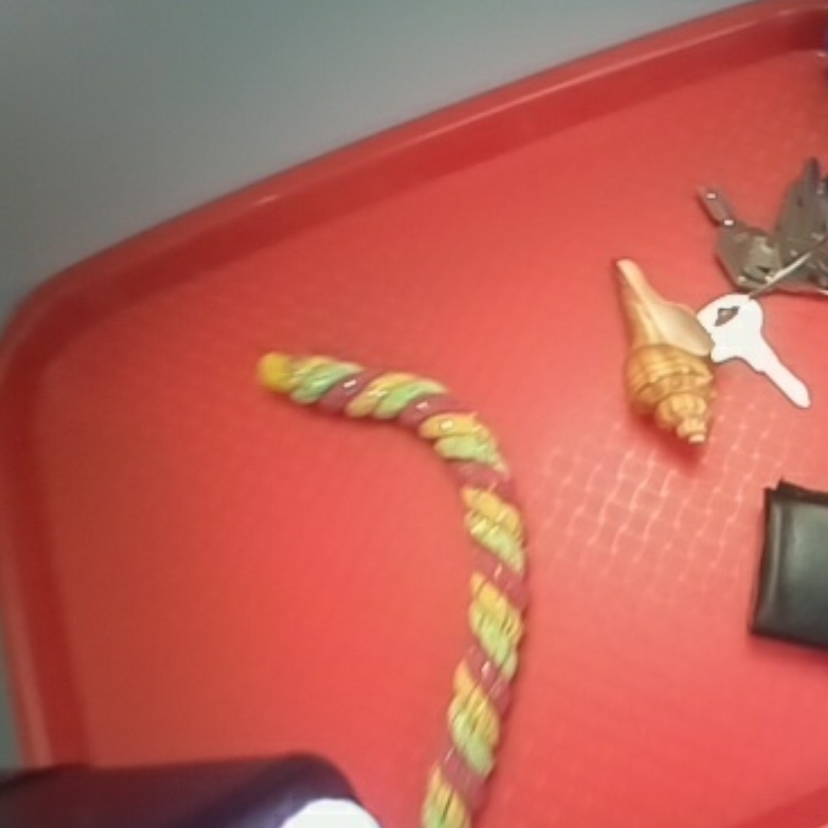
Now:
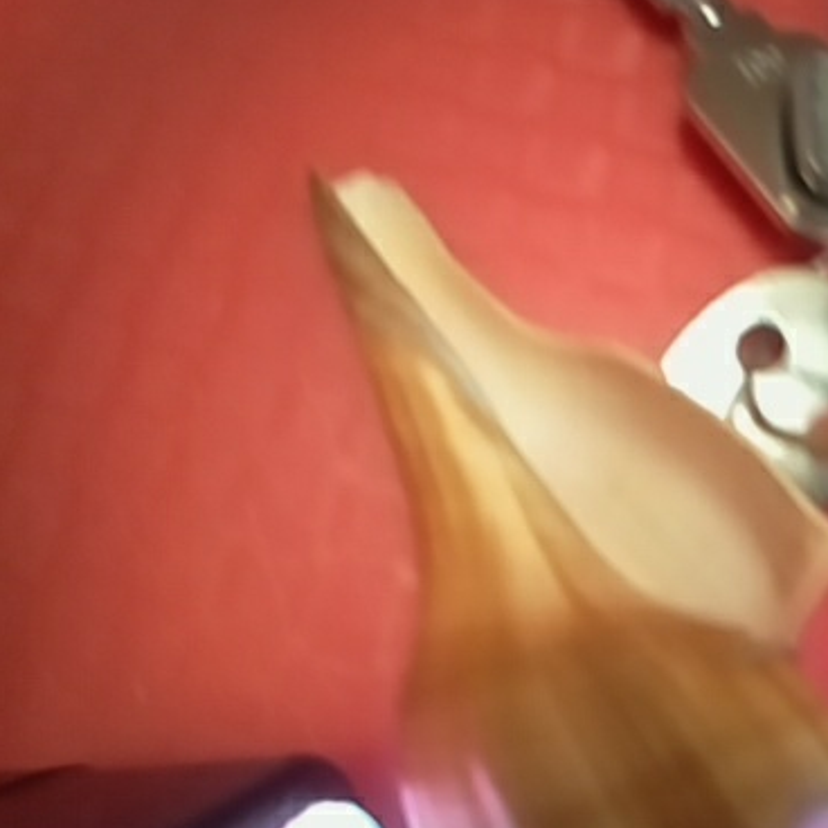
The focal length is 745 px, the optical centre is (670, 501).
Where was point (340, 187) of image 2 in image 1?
[619, 262]
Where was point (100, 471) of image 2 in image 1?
[548, 325]
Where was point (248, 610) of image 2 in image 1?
[581, 362]
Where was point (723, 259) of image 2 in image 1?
[720, 291]
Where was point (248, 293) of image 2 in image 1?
[591, 287]
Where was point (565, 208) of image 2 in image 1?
[678, 273]
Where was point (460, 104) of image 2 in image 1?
[653, 242]
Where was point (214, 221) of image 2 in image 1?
[584, 267]
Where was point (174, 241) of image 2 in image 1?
[572, 271]
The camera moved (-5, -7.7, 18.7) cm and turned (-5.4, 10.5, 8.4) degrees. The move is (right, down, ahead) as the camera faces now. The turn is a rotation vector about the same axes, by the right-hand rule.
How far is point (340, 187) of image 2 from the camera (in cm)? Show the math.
In image 1: (619, 262)
Lens distortion: too large to triangulate
Estimated depth ≈ 7.1 cm
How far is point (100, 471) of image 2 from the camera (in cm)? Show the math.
In image 1: (548, 325)
Lens distortion: too large to triangulate
Estimated depth ≈ 6.7 cm
